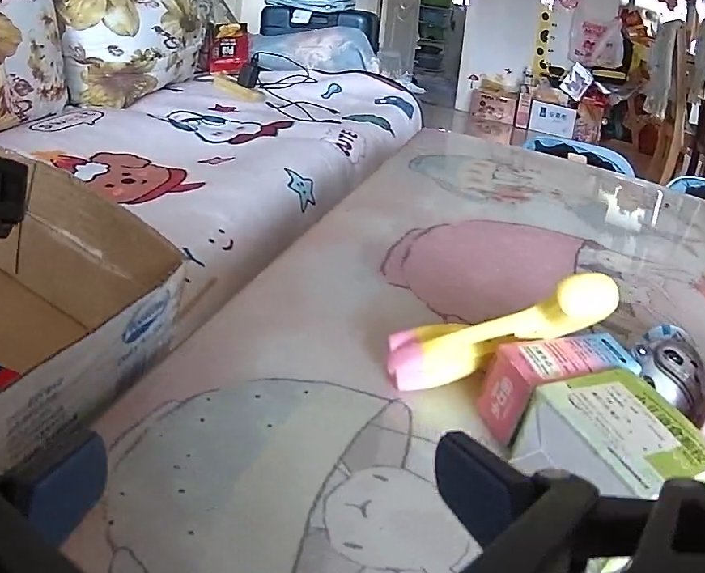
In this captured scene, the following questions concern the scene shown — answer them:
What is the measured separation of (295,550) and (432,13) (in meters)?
5.092

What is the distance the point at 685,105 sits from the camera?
2.074 m

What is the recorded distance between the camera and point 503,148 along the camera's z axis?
0.914 m

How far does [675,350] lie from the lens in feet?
0.958

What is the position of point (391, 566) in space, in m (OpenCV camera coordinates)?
(0.017, 0.104, 0.209)

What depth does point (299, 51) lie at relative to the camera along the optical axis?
5.411ft

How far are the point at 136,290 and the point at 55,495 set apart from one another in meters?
0.251

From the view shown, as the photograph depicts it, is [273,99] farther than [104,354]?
Yes

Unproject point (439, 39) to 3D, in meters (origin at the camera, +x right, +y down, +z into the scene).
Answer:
(0.770, -2.051, 4.735)

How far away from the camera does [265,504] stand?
0.230m

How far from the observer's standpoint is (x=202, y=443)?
0.840 feet

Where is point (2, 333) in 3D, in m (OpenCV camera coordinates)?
(-0.210, 0.028, 0.320)

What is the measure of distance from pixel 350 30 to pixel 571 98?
2298 mm

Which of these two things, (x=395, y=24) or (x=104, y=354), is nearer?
(x=104, y=354)

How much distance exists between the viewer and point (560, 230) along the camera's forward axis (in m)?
0.595

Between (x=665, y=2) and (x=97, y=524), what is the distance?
15.940 feet

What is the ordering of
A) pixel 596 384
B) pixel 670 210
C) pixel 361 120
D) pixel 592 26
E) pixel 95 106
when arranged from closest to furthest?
pixel 596 384 → pixel 670 210 → pixel 95 106 → pixel 361 120 → pixel 592 26

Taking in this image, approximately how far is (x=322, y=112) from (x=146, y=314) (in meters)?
1.145

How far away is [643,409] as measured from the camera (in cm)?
24.1

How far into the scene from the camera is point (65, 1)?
1.008 meters

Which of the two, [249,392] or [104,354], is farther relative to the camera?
[249,392]

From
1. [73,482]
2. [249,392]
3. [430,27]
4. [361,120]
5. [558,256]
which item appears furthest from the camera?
[430,27]

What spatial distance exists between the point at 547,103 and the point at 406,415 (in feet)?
11.856
